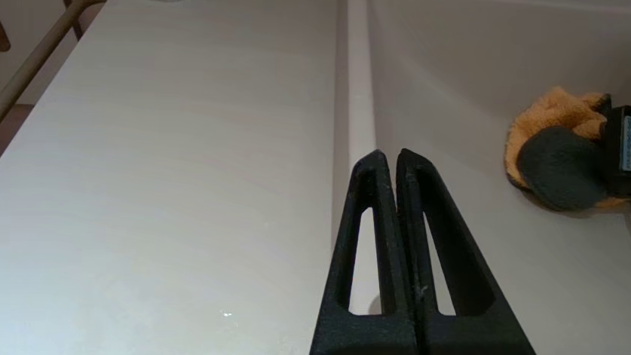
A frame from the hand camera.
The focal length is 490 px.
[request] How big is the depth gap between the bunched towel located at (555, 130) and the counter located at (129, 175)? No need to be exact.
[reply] 6 cm
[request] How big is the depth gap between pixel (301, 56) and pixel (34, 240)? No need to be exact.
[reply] 15 cm
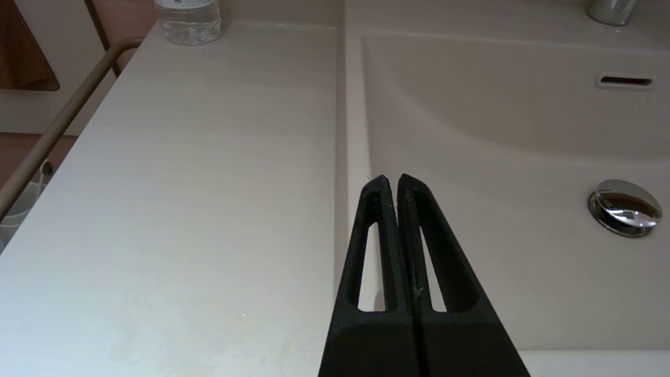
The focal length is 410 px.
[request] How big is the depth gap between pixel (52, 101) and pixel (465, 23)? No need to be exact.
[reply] 20 cm
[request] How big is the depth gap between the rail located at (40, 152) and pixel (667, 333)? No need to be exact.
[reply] 5 cm
